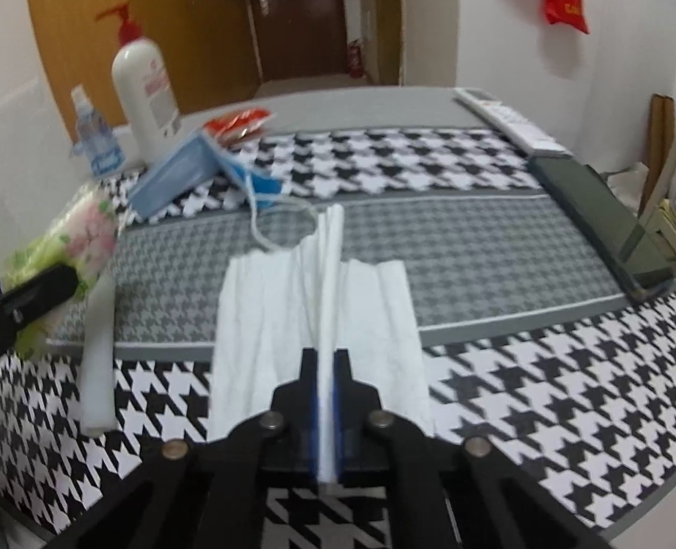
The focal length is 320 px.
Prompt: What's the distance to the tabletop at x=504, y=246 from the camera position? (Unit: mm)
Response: 179 mm

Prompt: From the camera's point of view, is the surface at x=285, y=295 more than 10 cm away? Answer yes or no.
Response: yes

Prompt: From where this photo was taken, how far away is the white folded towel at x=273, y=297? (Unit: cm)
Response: 15.0 cm

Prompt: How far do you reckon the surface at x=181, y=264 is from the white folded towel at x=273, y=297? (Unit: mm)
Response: 81 mm

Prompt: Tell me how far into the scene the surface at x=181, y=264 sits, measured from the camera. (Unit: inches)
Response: 7.4 in

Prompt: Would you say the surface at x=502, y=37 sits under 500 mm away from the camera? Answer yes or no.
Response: no

